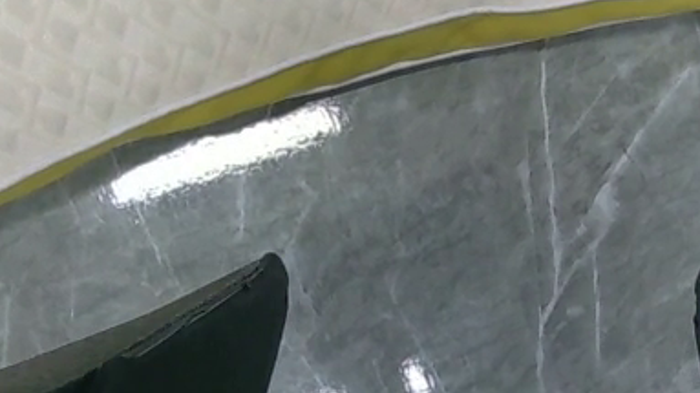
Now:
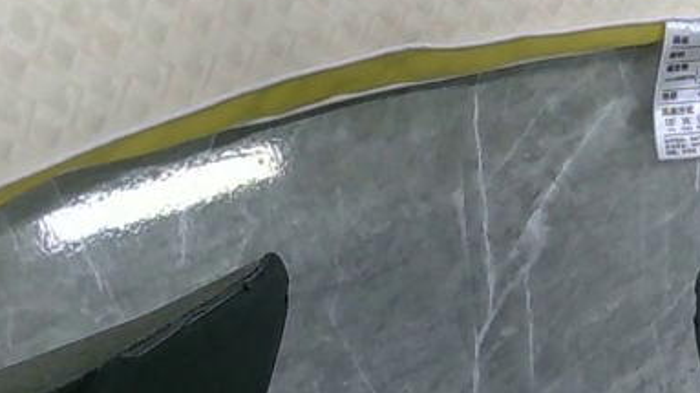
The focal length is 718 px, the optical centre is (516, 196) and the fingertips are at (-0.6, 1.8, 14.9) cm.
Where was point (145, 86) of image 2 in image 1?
[199, 56]
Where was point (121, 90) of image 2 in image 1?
[175, 60]
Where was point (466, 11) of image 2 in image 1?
out of view
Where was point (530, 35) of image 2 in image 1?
out of view
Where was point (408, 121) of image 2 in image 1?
[472, 89]
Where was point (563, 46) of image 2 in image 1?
[641, 9]
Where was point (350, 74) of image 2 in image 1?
[412, 40]
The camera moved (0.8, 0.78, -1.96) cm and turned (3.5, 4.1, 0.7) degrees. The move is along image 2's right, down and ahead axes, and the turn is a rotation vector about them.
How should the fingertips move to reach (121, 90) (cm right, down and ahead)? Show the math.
In image 1: (175, 60)
Lens distortion: small
Corrected for the turn = (175, 60) rotated by (-3.5, -4.1, -0.7) degrees = (112, 105)
Parallax in y = 105 - 90 = 15 px
Pixels from centre = 105 - 196 = -91 px
Depth = (focal length * move down - pixels from centre * move ahead) / parallax = (718 * 0.78 - (-91) * (-1.96)) / 15 = (560.04 - 178.36) / 15 = 381.68 / 15 = 25.4 cm
Right of the camera: about -14.1 cm
Down from the camera: about -3.8 cm
From the fingertips = (right, down, depth) - fingertips = (-14.1, -3.8, 25.4) - (-0.6, 1.8, 14.9) = (-13.5, -5.6, 10.5) cm
Between the fingers? no
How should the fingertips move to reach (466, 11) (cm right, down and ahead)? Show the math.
In image 1: out of view, so can't triangulate
Estimated depth: about 29.9 cm
Right of the camera = (x - centre x) * depth / focal length = (466 - 516) * 29.9 / 718 = -2.1 cm
Down from the camera = (y - centre y) * depth / focal length = (11 - 196) * 29.9 / 718 = -7.7 cm
From the fingertips = (right, down, depth) - fingertips = (-2.1, -7.7, 29.9) - (-0.6, 1.8, 14.9) = (-1.5, -9.5, 15.0) cm
Between the fingers? no
